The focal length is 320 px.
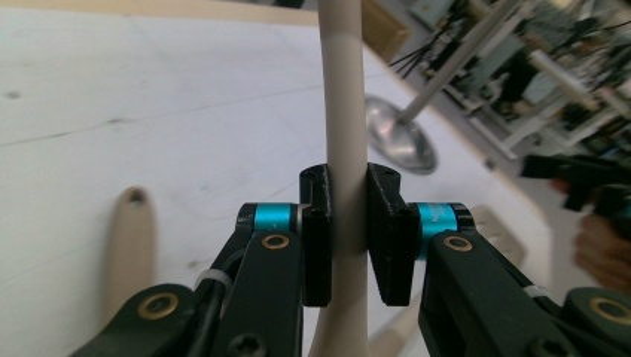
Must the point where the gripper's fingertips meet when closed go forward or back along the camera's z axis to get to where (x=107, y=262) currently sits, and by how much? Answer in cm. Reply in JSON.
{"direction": "forward", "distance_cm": 4.2}

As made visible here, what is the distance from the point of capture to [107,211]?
0.595 ft

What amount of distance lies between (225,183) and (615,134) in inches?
214.80

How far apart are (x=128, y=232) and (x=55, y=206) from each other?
4.4 cm

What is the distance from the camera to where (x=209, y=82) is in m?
0.304

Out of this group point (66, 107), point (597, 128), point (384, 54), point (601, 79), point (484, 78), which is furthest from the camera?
point (597, 128)

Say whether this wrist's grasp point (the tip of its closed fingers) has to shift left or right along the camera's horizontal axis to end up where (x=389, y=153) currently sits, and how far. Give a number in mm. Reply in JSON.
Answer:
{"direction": "right", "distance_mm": 79}

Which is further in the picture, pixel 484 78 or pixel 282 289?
pixel 484 78

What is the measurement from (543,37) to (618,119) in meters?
2.219

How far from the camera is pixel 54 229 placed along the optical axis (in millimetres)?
163

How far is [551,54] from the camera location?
8.848 ft

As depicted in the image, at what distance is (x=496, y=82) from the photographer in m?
3.205

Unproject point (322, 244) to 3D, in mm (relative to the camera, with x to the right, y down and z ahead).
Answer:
(2, 17, 80)

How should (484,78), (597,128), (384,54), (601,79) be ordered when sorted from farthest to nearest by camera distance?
(597,128)
(601,79)
(484,78)
(384,54)

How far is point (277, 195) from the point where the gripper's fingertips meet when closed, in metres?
0.149

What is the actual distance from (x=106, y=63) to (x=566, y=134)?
4.934 metres

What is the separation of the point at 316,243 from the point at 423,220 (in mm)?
26

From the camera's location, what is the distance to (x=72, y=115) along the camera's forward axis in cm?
20.9

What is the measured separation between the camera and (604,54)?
11.166ft

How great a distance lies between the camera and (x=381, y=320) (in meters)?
0.230

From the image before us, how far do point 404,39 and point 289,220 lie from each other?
235.2 cm

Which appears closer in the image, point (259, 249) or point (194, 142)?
point (259, 249)

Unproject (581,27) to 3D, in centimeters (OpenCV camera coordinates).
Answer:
(208.7, -116.7, 250.0)

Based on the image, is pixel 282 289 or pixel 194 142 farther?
pixel 194 142

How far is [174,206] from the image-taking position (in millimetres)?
205

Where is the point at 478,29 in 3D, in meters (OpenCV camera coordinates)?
(0.174, -0.156, 0.338)

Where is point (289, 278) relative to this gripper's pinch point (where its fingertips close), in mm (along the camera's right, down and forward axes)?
(-15, 12, -54)
